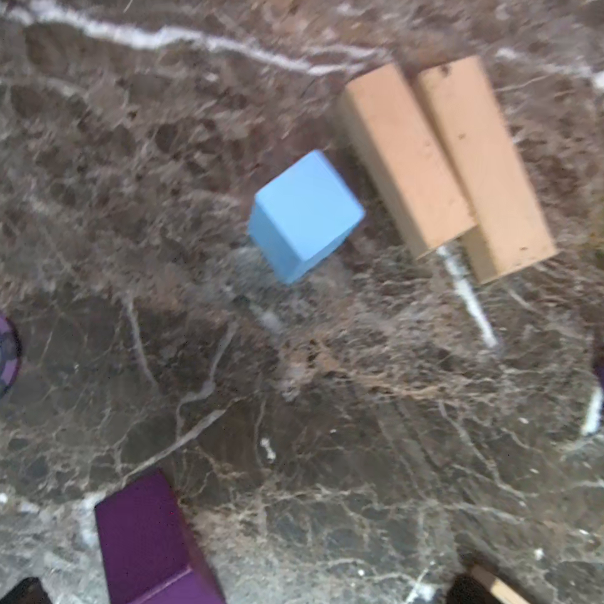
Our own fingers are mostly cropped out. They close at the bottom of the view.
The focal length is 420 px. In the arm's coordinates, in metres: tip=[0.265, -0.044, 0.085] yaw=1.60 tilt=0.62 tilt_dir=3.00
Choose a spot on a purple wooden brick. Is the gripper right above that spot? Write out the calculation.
Purple wooden brick: at (163, 591)
Going straight down, the gripper lands at: (221, 523)
Error right in the picture ≈ -0.020 m
Error up in the picture ≈ -0.013 m
Picture right, in the arm's axes = (cos(yaw), sin(yaw)) = (cos(1.60), sin(1.60)) = (-0.029, 1.000)
Picture up, in the arm's axes = (-sin(yaw), cos(yaw)) = (-1.000, -0.029)
Move = error right × picture right + error up × picture up = -0.020 × (-0.029, 1.000) + (-0.013) × (-1.000, -0.029) = (0.014, -0.020) m
Goal = tip + move = (0.265, -0.044) + (0.014, -0.020) = (0.279, -0.064) m
Distance to move = √(0.014² + (-0.020)²) = 0.024 m
Lined up (within 0.02 m)? 0.024 ≥ 0.02, so no
